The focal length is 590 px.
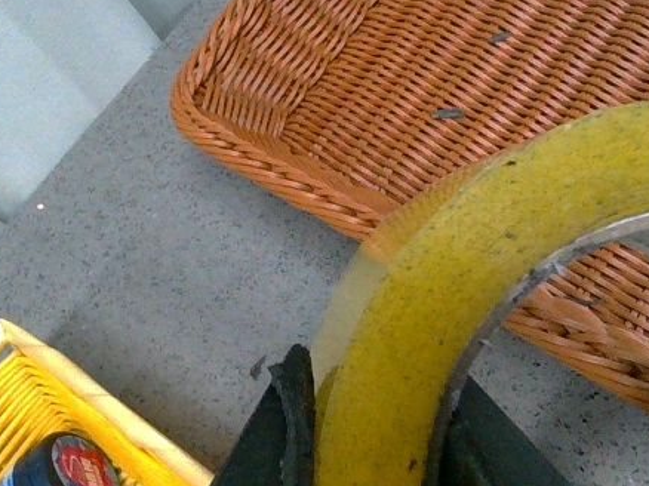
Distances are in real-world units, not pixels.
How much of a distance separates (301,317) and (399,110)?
0.122 meters

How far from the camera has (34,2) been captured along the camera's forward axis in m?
0.334

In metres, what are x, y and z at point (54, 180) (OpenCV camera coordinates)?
(-0.181, -0.042, 0.391)

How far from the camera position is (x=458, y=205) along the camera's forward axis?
0.253ft

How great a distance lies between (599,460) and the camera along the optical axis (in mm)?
237

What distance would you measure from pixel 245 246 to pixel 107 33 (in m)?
0.180

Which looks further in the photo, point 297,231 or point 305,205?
point 297,231

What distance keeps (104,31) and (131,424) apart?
267mm

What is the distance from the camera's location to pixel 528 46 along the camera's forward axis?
312 millimetres

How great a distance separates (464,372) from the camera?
0.077 meters

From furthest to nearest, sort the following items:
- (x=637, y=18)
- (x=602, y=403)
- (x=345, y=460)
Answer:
(x=637, y=18) > (x=602, y=403) > (x=345, y=460)

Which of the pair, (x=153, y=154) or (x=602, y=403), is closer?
(x=602, y=403)

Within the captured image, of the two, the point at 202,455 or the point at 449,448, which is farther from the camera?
the point at 202,455

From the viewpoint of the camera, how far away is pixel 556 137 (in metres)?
0.078

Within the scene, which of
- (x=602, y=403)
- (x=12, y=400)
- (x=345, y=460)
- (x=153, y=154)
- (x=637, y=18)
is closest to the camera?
(x=345, y=460)

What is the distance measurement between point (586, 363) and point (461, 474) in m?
0.133

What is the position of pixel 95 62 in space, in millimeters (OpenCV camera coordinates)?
(-150, -118, 385)

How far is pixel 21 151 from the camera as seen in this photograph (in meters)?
0.378

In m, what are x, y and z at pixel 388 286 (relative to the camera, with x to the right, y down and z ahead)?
(0.008, 0.006, 0.077)

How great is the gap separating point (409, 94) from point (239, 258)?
0.128 meters

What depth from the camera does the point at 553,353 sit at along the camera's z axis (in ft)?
0.648

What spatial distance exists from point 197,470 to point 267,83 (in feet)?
0.676

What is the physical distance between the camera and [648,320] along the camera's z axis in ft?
0.801
